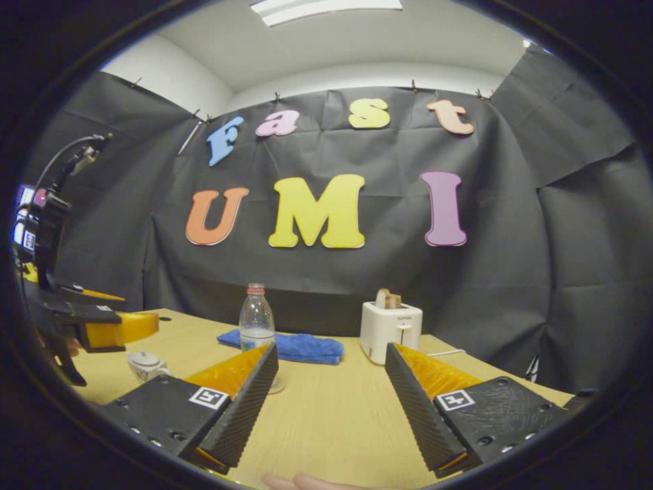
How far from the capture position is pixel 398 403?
0.267 meters

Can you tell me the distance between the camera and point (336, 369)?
43.9cm

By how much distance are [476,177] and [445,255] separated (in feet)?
1.199

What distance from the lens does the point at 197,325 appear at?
0.676 meters

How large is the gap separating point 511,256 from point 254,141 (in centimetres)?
131.5

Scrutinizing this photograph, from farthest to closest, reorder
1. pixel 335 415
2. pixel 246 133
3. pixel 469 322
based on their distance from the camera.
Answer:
1. pixel 246 133
2. pixel 469 322
3. pixel 335 415

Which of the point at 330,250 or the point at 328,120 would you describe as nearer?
the point at 330,250

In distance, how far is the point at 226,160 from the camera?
102.7 cm

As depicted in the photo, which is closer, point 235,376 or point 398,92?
point 235,376

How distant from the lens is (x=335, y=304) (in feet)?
2.390

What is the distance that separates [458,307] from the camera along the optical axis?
24.63 inches

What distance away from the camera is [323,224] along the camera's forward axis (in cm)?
78.8

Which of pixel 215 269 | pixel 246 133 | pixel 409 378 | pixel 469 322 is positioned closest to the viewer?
pixel 409 378

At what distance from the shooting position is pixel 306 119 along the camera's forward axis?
97.0cm

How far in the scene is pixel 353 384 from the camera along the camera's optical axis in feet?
1.187

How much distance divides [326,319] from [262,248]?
15.28 inches

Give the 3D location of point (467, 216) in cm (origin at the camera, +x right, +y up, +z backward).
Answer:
(48.7, 11.5, -64.1)

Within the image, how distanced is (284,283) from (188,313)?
0.540 meters

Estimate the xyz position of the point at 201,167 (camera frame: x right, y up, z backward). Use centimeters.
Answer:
(-73.7, 51.8, -106.5)

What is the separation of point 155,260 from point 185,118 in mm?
1292

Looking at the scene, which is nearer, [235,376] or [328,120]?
[235,376]

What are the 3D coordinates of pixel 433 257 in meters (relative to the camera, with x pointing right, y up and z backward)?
(0.358, -0.046, -0.670)

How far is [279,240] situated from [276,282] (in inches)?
6.97
